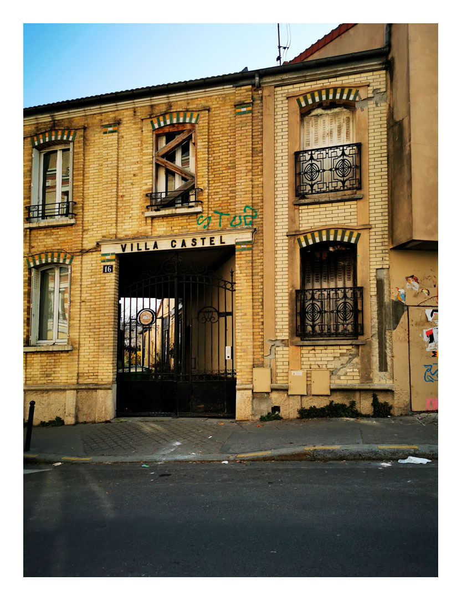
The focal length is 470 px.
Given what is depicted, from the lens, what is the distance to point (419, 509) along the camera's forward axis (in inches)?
184

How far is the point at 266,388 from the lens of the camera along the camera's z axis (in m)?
9.98

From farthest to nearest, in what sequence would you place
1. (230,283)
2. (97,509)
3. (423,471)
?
(230,283), (423,471), (97,509)

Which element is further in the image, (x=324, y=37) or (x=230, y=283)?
(x=324, y=37)

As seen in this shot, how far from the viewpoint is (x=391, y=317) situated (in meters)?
9.58

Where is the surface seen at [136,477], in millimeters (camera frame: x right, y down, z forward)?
(-1327, 2491, 6539)

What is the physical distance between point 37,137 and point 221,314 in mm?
6792

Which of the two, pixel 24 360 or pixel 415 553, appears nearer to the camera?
pixel 415 553

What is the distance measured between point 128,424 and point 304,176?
268 inches

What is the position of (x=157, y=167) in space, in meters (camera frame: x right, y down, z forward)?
(-1.83, -3.31, 11.58)

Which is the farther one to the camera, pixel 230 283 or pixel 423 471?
pixel 230 283

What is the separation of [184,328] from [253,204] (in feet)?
10.9

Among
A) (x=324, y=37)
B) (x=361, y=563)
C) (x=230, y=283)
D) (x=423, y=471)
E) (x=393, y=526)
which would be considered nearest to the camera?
(x=361, y=563)

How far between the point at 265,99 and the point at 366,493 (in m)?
8.77

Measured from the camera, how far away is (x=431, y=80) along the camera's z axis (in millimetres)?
9203

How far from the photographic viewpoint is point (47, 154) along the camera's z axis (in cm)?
1245

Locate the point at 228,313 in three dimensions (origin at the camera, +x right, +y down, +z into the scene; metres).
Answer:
(-0.06, 0.31, 10.77)

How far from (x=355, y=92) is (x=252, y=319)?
18.0 feet

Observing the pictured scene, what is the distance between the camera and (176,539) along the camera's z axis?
13.5 feet

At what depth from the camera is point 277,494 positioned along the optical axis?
17.6ft

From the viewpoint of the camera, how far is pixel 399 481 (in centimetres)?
574

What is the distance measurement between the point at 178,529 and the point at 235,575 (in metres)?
1.12

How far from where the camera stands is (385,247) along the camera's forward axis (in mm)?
9789
